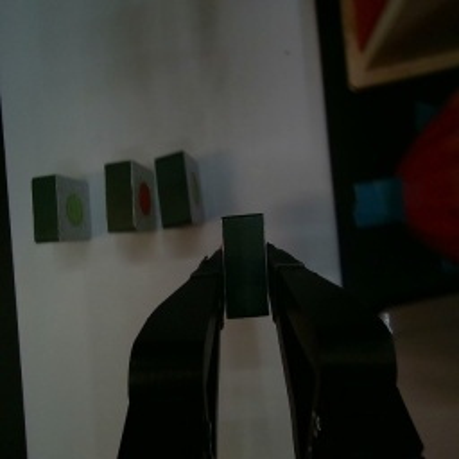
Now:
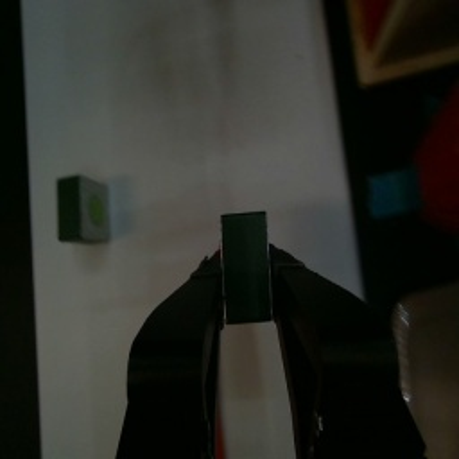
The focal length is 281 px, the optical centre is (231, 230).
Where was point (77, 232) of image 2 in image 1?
[55, 233]
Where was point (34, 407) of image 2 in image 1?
[16, 403]
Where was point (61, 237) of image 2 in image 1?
[38, 239]
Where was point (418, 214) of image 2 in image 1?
[403, 225]
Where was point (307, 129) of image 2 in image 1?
[294, 132]
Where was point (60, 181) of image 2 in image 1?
[34, 181]
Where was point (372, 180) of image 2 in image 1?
[358, 188]
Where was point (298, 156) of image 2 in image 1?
[284, 160]
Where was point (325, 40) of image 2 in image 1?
[315, 36]
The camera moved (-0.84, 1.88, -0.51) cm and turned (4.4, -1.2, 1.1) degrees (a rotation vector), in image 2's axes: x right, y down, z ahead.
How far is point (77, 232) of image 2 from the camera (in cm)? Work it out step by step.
Same point in image 1: (55, 233)
Lens distortion: small
With the camera's turn undone = (55, 233) rotated by (-4.4, 1.2, -1.1) degrees = (63, 258)
Parallax in y = 258 − 232 = 26 px
Pixels from centre = 258 − 230 = 28 px
Depth = (focal length × move down − pixels from centre × move ahead) ÷ parallax = (281 × 1.88 − 28 × (-0.51)) ÷ 26 = (528.28 − (-14.28)) ÷ 26 = 542.56 ÷ 26 = 20.9 cm
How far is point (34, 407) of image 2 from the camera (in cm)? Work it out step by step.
Same point in image 1: (16, 403)
Lens distortion: small, but non-square pixels can throw off triangulation
Depth by eye ≈ 23.6 cm
